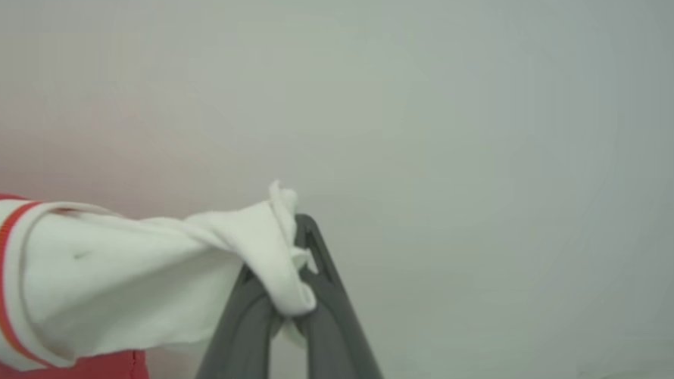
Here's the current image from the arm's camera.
the surface at x=575, y=249 z distance from camera: 30.0 cm
depth to the surface at x=453, y=237: 29.0 cm
measured depth of the surface at x=659, y=256: 30.7 cm
viewer distance to the surface at x=307, y=89: 23.6 cm
the surface at x=359, y=147 camera range: 25.5 cm
